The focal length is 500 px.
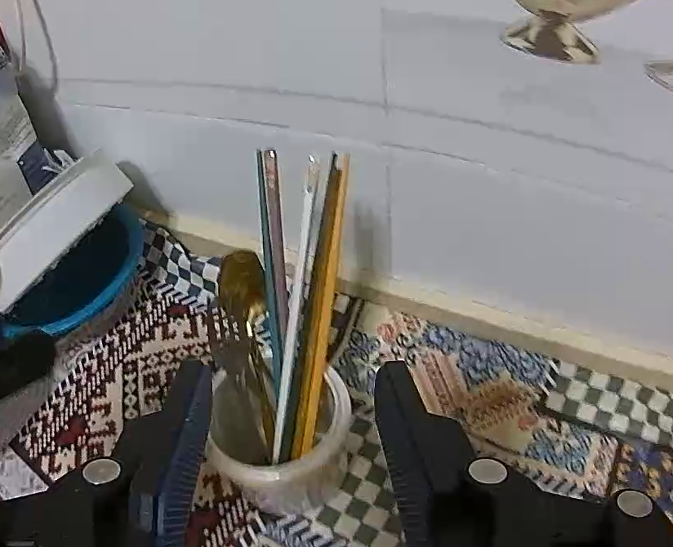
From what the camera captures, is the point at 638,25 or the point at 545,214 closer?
the point at 638,25

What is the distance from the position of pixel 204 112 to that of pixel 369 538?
0.344 meters

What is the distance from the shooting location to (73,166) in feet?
1.142

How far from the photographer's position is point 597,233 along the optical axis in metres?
0.300

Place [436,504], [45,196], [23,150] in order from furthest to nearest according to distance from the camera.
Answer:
[23,150] → [45,196] → [436,504]

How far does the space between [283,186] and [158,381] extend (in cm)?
19.8

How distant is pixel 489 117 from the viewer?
0.281 m

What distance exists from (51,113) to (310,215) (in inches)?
14.83

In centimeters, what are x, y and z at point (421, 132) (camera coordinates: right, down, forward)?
(5.5, -8.9, 30.9)

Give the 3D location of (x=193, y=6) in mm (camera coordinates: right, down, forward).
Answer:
(-97, -187, 307)

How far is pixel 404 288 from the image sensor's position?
0.412 meters

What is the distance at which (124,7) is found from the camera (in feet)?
1.081

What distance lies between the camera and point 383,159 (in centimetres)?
33.8

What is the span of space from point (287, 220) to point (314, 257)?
14.4cm

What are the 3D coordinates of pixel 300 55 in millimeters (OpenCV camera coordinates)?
(-21, -141, 305)

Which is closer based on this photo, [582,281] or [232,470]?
[232,470]

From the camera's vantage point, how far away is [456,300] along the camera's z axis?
39.8cm

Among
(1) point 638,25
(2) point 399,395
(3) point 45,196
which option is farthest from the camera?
(3) point 45,196

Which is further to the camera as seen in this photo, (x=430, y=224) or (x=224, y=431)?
(x=430, y=224)

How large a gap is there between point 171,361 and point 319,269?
208 mm

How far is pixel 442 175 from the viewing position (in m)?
0.327

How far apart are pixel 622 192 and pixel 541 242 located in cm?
7.1

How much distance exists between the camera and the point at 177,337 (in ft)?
1.459
